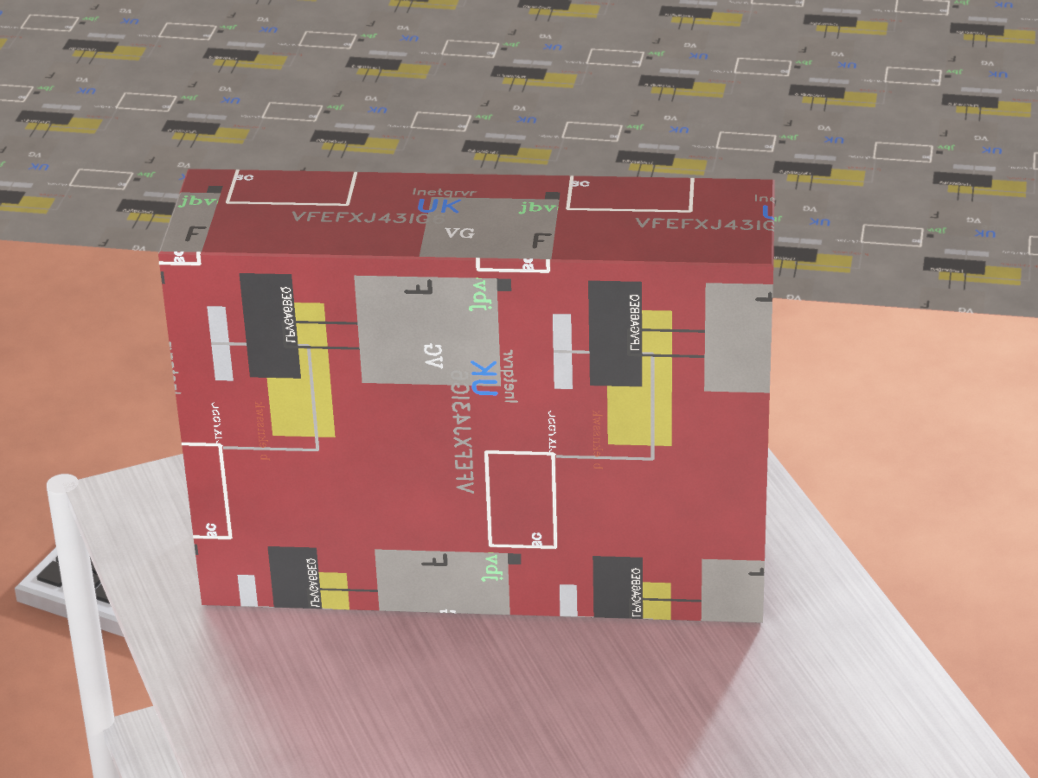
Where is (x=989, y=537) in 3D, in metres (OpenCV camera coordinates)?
(0.278, 0.087, 1.620)

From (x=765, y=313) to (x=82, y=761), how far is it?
0.605m

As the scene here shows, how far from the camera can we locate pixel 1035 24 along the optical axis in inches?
148.61

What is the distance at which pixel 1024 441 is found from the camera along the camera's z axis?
1696 mm

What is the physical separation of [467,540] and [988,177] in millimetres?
2442

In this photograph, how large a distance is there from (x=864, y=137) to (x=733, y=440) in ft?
8.270

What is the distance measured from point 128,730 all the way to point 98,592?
0.298 metres

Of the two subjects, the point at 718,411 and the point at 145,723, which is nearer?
the point at 718,411

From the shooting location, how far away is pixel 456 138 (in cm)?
356.6

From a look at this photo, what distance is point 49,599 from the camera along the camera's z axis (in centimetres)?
157.9

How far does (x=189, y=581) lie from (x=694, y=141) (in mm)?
2451

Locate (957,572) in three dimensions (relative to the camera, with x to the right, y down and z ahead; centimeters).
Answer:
(25.5, 10.7, 159.4)

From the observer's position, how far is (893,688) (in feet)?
3.563

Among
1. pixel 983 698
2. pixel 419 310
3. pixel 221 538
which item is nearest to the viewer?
pixel 419 310

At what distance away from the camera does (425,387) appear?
106.5cm

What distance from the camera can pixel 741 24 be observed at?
3.799 metres

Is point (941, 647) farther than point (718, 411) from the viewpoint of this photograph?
Yes

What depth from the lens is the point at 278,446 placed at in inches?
42.82

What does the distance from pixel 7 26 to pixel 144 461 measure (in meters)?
2.274

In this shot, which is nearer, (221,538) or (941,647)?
(221,538)

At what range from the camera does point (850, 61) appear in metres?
3.704

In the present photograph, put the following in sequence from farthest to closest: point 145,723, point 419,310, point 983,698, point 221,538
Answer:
point 983,698, point 145,723, point 221,538, point 419,310

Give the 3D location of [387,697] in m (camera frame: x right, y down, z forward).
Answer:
(-0.052, 0.122, 1.090)
